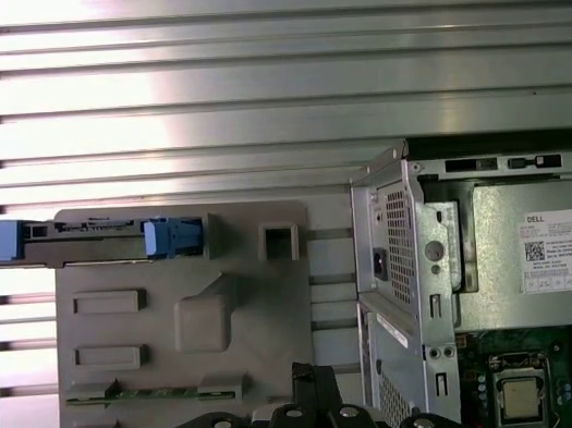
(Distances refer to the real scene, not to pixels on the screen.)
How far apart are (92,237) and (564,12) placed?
44.4 cm

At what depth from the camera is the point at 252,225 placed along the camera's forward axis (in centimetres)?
37.5

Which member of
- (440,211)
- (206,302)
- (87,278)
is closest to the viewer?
(440,211)

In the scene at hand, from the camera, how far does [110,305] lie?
1.182 ft

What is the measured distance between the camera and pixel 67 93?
381 millimetres

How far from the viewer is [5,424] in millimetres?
370

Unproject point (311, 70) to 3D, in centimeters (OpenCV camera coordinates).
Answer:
(2.3, -12.9, 38.6)

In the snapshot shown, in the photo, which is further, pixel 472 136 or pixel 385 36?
pixel 385 36

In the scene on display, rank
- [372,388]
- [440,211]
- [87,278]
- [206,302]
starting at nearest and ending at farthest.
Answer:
[440,211] < [206,302] < [372,388] < [87,278]

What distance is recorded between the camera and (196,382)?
367 millimetres

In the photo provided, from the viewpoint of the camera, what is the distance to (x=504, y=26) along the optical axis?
0.391 meters

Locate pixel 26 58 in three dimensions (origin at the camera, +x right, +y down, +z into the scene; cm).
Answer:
(-23.2, -13.9, 38.2)

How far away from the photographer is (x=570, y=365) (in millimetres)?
362

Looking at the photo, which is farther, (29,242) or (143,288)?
(143,288)

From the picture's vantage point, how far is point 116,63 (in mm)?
383

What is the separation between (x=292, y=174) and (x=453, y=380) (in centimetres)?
22.3

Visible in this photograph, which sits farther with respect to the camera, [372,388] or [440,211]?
[372,388]

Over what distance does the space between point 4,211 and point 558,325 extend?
426 mm

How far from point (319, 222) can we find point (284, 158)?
0.212ft

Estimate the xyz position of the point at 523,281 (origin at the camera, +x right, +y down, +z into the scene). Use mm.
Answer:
(124, 35, 223)

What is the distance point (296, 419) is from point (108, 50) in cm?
37.7

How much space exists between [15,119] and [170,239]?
248 millimetres

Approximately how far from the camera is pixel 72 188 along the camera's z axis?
1.243 ft
